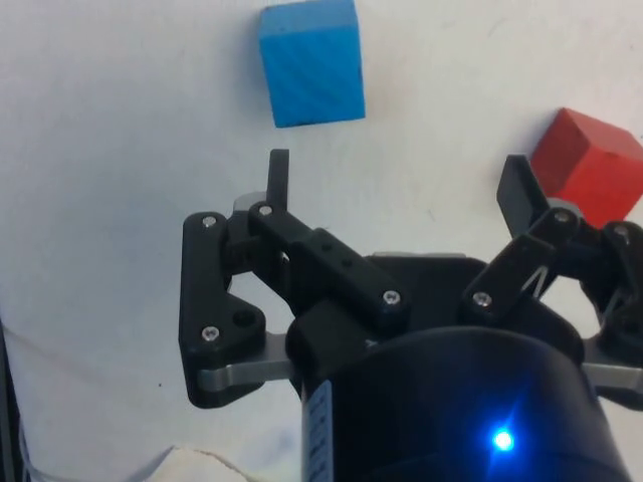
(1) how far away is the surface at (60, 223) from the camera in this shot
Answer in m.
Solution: 0.431 m
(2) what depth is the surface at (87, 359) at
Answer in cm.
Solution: 51.8 cm
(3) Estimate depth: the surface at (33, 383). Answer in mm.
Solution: 536 mm
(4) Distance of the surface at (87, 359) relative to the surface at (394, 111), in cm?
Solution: 33.1 cm
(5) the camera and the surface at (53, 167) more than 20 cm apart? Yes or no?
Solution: yes
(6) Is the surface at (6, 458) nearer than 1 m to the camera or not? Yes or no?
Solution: yes
